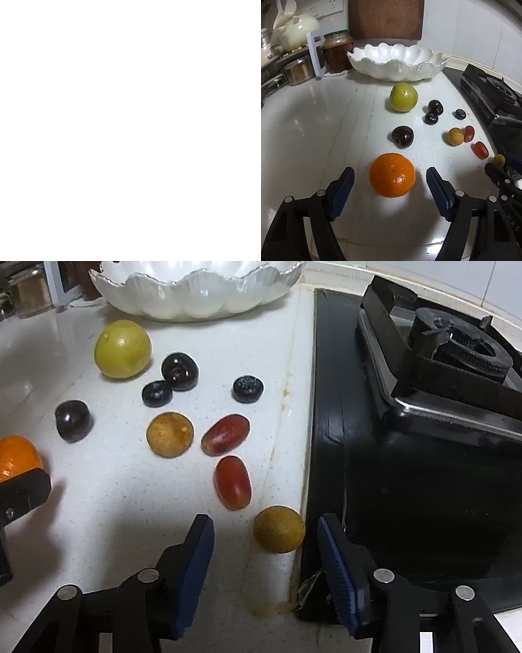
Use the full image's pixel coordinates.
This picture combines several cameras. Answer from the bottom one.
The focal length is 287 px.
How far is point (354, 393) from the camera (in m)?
0.212
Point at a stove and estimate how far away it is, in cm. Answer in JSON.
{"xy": [447, 412], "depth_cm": 19.2}
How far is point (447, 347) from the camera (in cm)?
20.3
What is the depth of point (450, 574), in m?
0.113
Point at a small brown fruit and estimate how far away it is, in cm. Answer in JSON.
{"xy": [279, 528], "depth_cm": 11.8}
